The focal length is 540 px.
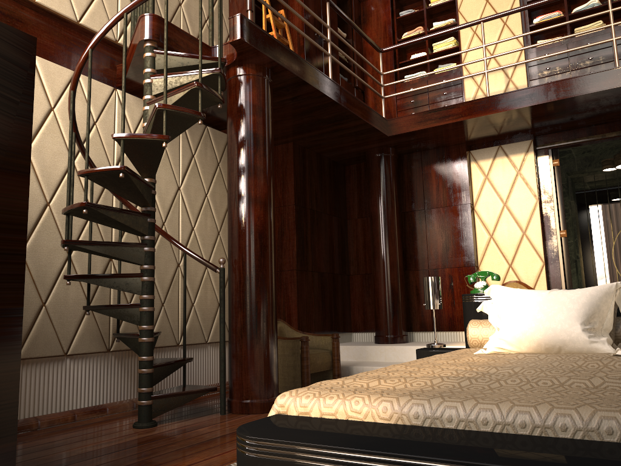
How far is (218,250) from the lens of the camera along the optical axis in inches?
174

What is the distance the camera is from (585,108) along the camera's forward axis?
450 centimetres

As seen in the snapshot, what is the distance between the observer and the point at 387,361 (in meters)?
4.80

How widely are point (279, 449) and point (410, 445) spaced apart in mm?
255

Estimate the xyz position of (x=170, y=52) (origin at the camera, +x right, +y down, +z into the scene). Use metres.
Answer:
(-0.85, -1.09, 3.24)

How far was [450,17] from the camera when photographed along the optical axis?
6043 mm

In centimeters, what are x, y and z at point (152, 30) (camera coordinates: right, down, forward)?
(-94, -120, 318)

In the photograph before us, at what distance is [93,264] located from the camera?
3.38m

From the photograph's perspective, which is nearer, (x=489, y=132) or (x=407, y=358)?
(x=407, y=358)

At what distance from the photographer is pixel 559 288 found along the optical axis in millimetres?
4927

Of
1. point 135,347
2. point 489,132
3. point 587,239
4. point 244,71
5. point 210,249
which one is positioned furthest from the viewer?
point 587,239

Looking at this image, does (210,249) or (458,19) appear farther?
(458,19)

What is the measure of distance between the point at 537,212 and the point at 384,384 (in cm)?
409

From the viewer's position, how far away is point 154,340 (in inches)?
124

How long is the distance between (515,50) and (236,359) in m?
3.43

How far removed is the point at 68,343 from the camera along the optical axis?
3.18 metres

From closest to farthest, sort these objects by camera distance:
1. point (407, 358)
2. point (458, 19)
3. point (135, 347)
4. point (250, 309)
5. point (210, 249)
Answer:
point (135, 347), point (250, 309), point (210, 249), point (407, 358), point (458, 19)

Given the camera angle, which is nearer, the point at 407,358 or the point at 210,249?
the point at 210,249

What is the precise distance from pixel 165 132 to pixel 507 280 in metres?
3.58

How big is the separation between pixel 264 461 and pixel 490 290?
1.65 meters

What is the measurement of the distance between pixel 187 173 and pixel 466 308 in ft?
7.69

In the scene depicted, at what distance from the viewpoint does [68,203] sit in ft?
9.38

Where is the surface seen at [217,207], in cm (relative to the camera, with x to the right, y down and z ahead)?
(-77, -21, 445)
